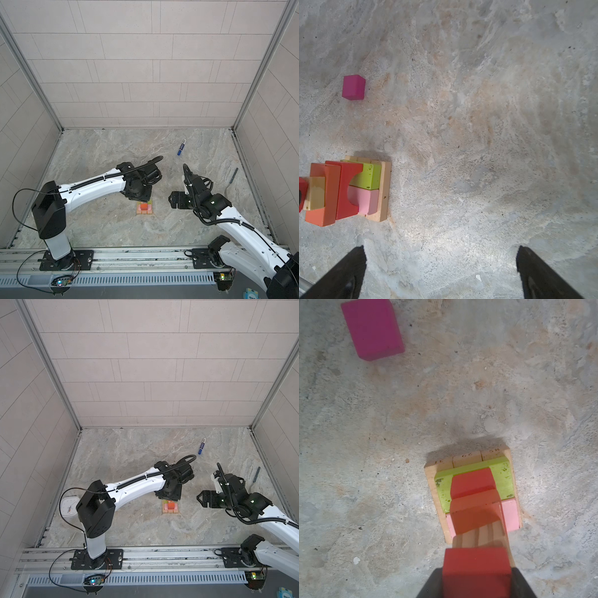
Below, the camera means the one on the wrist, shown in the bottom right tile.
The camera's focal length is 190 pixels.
In this image, the depth of the magenta cube located at (371,326) is roughly 129 millimeters.
The side offset from the fingertips to the magenta cube located at (371,326) works out to 68 millimeters left.
The Euclidean distance from the gripper fingertips to the red cube located at (476,584) is 11 millimeters.
